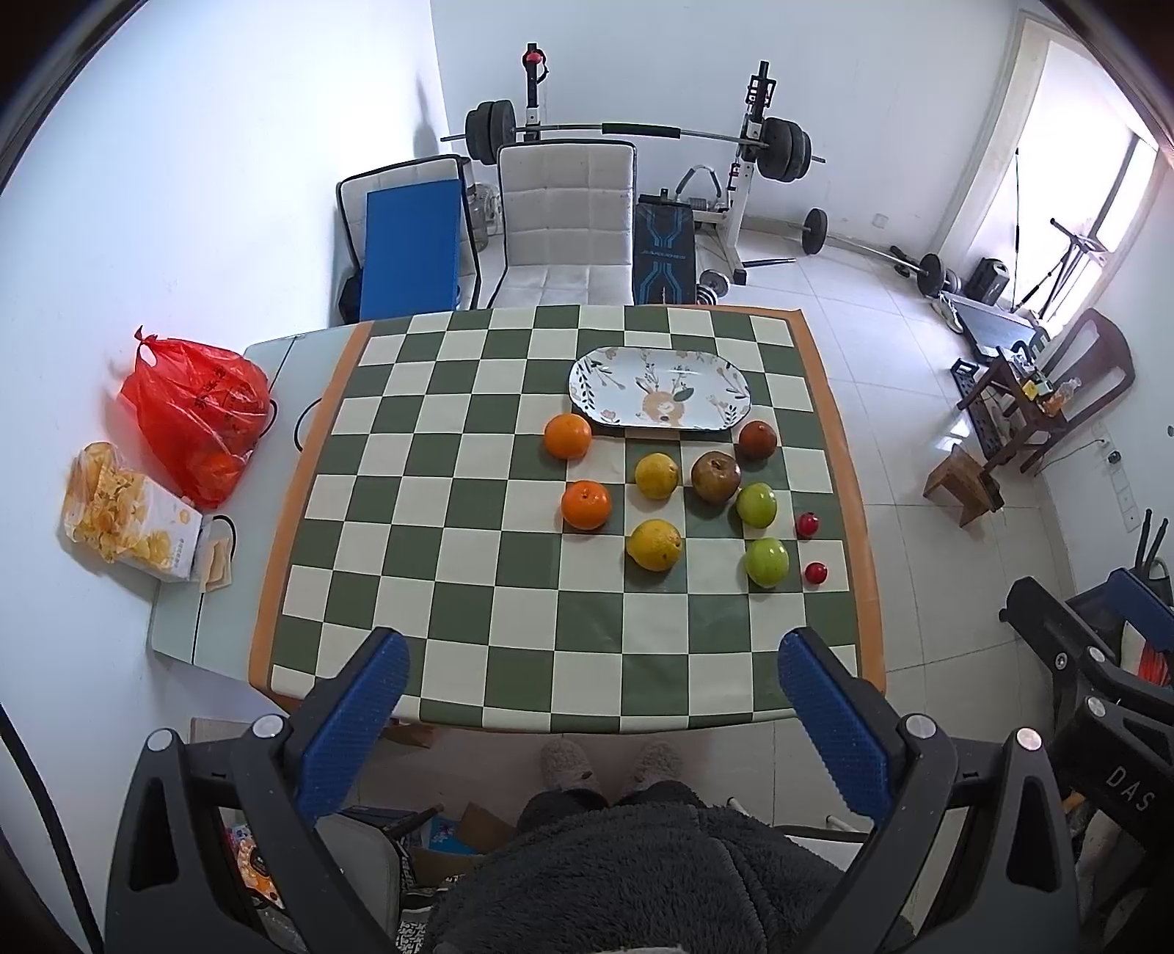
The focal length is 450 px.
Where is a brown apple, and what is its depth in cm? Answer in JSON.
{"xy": [715, 476], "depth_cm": 53.9}
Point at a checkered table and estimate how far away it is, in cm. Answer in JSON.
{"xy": [469, 586], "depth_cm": 52.9}
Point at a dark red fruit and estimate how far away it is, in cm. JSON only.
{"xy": [756, 440], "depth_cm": 57.3}
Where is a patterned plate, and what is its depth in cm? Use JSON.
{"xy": [661, 398], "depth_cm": 64.8}
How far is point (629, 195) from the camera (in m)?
1.060
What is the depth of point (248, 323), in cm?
74.4
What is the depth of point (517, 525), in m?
0.565
